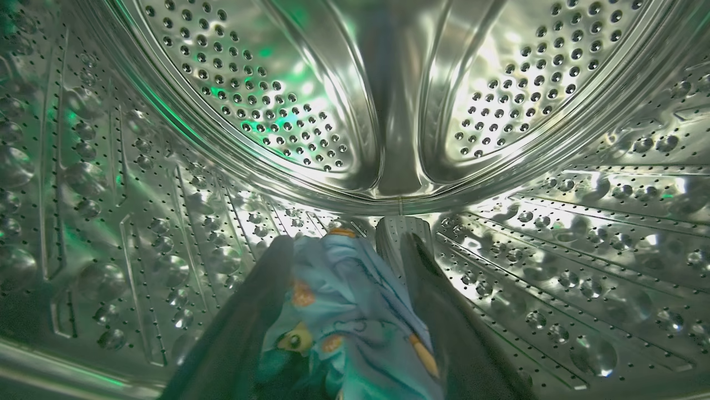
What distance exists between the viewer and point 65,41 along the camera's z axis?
0.189 m

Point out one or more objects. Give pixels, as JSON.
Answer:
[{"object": "steel drum", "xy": [167, 221]}]

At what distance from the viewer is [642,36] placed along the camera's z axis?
0.187 meters
